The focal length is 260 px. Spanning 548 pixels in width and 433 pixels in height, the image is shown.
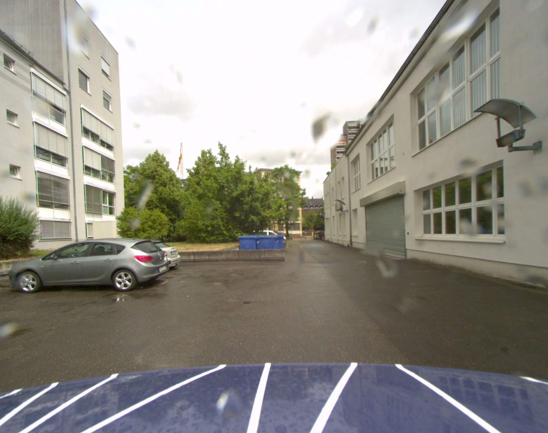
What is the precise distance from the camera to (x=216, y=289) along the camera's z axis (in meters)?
7.45

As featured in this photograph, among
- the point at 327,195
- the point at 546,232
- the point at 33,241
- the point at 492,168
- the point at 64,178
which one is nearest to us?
the point at 546,232

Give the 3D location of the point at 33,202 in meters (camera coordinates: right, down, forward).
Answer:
(-14.85, -0.83, 15.49)

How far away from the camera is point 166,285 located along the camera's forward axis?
8144 mm

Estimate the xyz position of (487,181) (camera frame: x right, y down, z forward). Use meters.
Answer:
(6.60, -1.05, 8.19)

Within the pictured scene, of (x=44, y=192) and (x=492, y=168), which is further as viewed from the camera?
(x=44, y=192)

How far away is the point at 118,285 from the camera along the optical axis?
683cm

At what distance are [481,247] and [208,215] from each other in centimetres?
1730

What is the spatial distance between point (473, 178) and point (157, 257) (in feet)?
33.7

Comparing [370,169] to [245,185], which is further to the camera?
[245,185]

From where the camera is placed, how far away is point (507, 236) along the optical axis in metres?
6.54

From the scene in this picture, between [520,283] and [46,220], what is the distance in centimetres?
2296

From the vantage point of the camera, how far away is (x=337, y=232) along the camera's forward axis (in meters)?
29.2

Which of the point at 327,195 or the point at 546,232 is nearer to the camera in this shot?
the point at 546,232

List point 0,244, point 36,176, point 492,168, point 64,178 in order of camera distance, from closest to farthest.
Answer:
point 492,168, point 0,244, point 36,176, point 64,178

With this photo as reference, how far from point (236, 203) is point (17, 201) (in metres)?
14.3

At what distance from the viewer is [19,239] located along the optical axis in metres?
9.25

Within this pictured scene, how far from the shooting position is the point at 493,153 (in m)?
7.15

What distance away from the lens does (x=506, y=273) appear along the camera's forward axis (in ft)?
21.9

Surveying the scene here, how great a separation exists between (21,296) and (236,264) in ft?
24.0

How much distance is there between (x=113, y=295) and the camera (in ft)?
23.0

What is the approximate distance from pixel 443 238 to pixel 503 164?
3.85 metres

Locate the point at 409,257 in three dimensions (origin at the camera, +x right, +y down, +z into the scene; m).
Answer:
(6.38, 1.96, 12.07)
